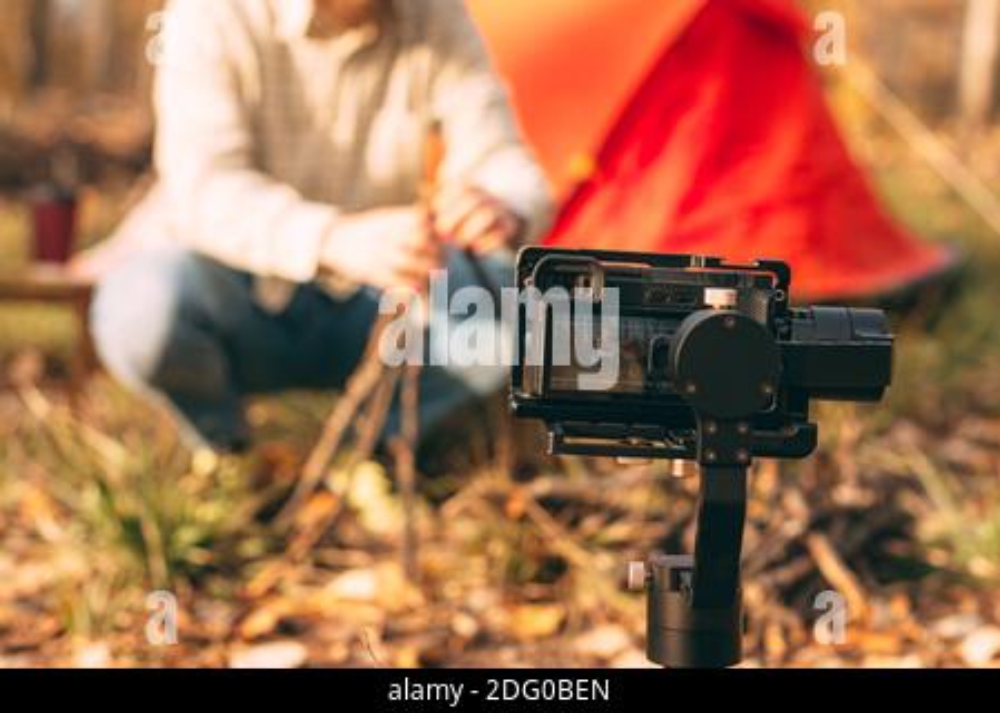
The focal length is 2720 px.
Along the camera's viewing axis, the red mug is 3.8 metres out.
The estimated depth of point (854, 373) from the camera is 2.2 metres.
Comparing the blue jeans and point (59, 145), the more distant object is point (59, 145).
